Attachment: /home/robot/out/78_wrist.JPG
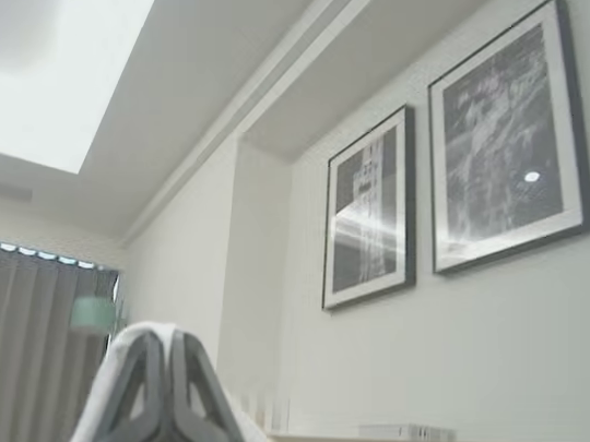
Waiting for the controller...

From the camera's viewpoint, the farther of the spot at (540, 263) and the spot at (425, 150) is the spot at (425, 150).
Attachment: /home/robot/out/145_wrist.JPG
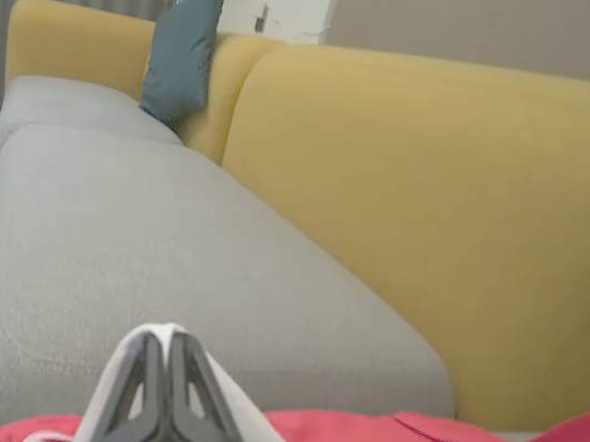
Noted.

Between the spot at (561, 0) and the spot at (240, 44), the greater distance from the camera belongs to the spot at (240, 44).
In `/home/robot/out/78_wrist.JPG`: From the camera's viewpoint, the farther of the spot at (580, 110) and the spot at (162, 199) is the spot at (162, 199).
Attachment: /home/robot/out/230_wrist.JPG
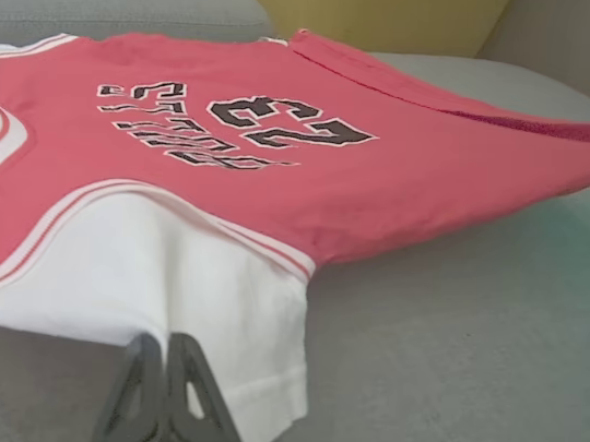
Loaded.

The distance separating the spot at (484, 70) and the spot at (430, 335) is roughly 1.8 feet.
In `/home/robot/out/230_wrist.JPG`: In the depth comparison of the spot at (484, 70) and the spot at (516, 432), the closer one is the spot at (516, 432).
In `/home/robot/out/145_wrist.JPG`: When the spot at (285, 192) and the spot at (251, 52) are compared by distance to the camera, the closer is the spot at (285, 192).
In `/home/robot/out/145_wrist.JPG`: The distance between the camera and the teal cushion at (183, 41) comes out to 5.8 feet.
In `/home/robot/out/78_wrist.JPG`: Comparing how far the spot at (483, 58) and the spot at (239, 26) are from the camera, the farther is the spot at (239, 26).
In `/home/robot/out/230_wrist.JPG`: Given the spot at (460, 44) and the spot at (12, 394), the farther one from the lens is the spot at (460, 44).
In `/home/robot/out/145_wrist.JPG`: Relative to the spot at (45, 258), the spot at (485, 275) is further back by 0.5 feet.
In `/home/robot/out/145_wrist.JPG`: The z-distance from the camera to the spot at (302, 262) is 2.7 feet.
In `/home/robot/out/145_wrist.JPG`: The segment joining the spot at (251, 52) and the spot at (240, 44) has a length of 0.4 feet.
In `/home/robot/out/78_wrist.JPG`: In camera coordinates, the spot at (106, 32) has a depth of 7.6 feet.
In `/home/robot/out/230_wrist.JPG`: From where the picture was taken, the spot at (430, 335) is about 0.9 feet away.
